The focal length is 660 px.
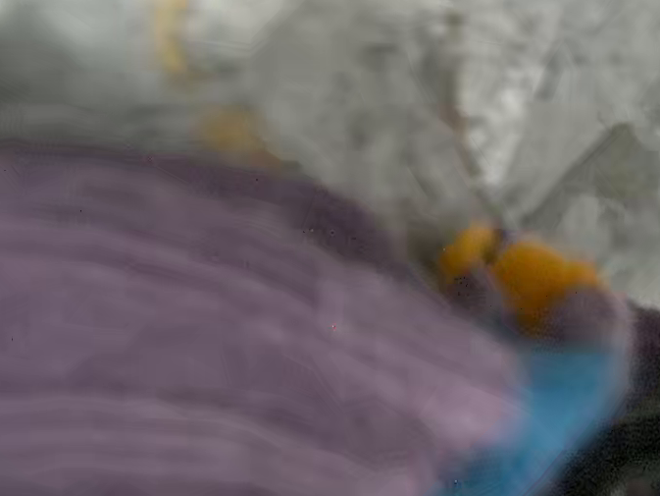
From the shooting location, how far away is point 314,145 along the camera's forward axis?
0.216 feet

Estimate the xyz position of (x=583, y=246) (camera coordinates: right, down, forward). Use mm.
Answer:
(36, 0, 89)

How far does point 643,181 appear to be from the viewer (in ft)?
0.30

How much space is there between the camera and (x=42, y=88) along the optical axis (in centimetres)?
5.6

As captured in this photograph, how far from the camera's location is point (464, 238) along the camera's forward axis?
7.8cm

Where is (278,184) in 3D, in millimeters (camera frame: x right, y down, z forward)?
(-4, -5, 65)

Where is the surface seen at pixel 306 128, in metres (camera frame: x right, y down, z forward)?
(-0.001, -0.010, 0.065)

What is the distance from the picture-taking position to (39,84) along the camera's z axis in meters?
0.06

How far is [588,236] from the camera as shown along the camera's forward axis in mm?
89

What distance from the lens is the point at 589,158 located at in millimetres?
84

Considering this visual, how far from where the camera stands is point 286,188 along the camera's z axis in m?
0.07

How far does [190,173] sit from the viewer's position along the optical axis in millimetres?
61

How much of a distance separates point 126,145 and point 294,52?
0.050 feet
